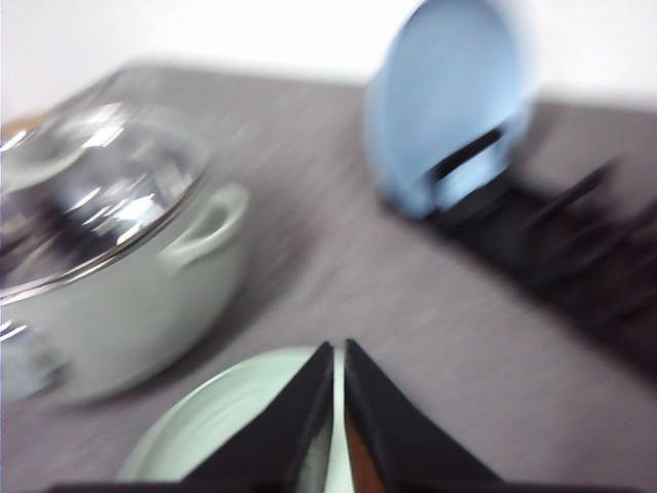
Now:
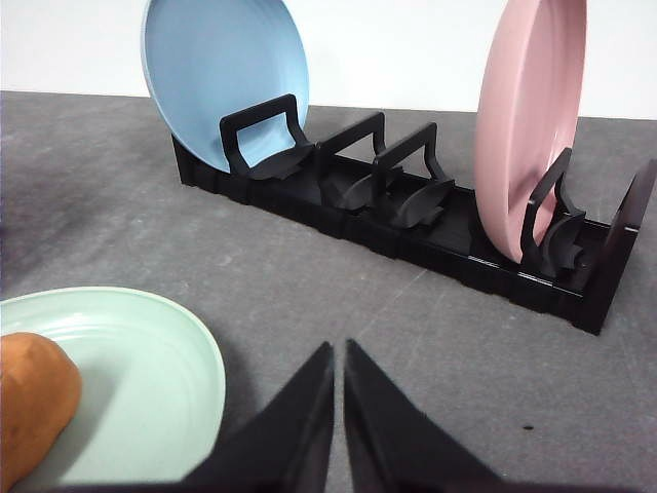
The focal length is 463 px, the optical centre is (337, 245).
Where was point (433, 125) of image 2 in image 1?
out of view
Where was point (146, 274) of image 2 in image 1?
[353, 328]
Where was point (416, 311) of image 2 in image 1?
[617, 424]
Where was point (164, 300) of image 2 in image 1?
hidden
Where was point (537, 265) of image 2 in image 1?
out of view
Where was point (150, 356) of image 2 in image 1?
hidden
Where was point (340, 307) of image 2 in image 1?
[535, 402]
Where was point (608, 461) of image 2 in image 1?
out of view
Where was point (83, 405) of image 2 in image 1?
hidden
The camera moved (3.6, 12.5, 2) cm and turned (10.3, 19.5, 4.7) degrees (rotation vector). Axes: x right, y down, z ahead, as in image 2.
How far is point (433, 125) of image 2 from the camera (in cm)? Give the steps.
Same point in image 1: out of view, so can't triangulate
Depth ~ 41.5 cm
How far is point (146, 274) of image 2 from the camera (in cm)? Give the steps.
Same point in image 1: (353, 328)
Lens distortion: small
With the camera's turn undone = (353, 328) rotated by (-10.3, -19.5, -4.7) degrees = (198, 430)
Shift in y = 430 - 274 = 156 px
Pixels from centre = 430 - 245 = 185 px
Depth = (focal length * move down - pixels from centre * move ahead) / shift = (463 * 12.5 - 185 * 2) / 156 = (5787.5 - 370) / 156 = 5417.5 / 156 = 34.7 cm
